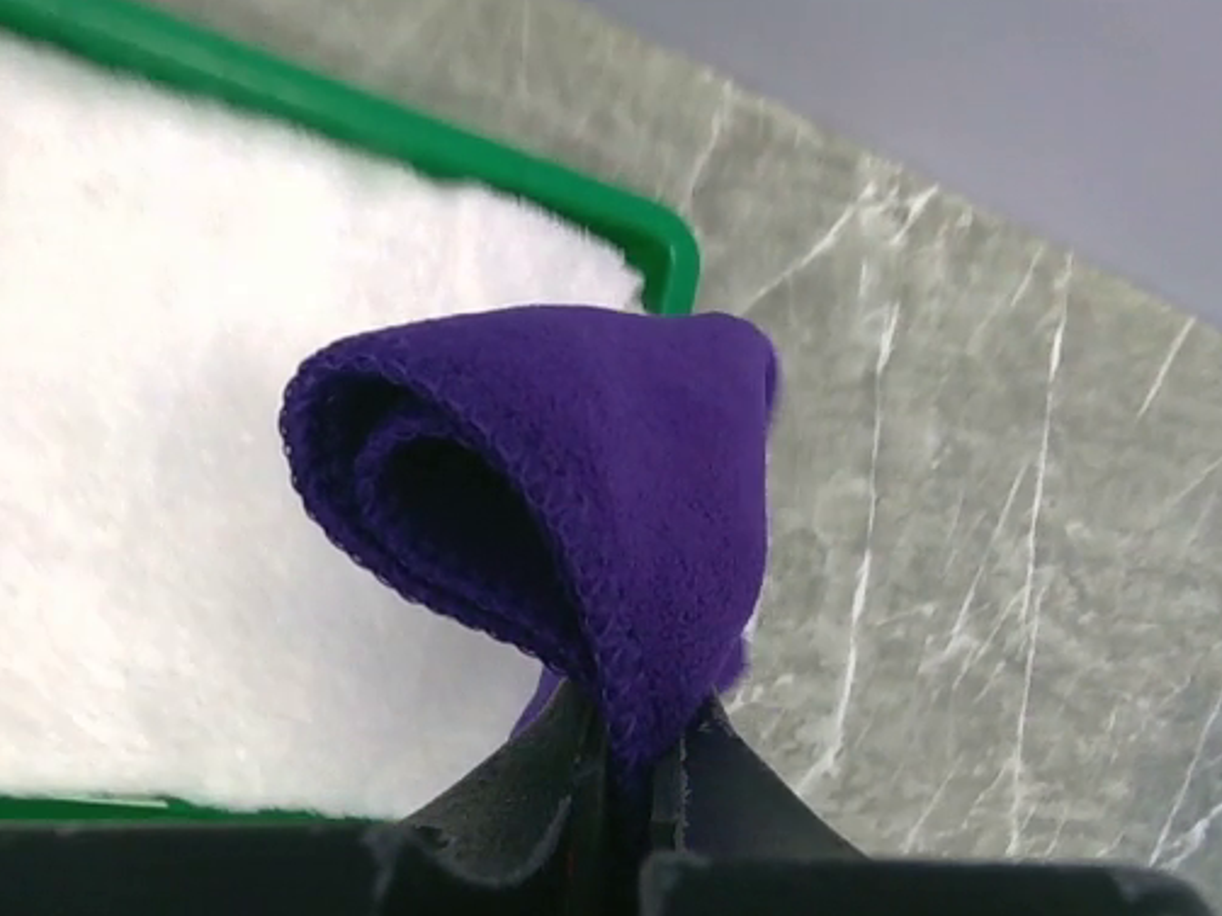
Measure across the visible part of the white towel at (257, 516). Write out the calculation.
True size ≈ 19.7 cm
Endpoints: (242, 805), (279, 124)
Apparent size = √((279 − 242)² + (805 − 124)²) = 682 px
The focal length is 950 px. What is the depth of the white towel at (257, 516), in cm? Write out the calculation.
Depth = focal length × true size / apparent size = 950 × 19.7 / 682 = 27.4 cm
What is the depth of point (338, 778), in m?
0.290
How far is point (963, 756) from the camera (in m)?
0.464
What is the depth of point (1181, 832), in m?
0.538
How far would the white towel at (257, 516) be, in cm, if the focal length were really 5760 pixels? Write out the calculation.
Depth = focal length × true size / apparent size = 5760 × 19.7 / 682 = 166.4 cm
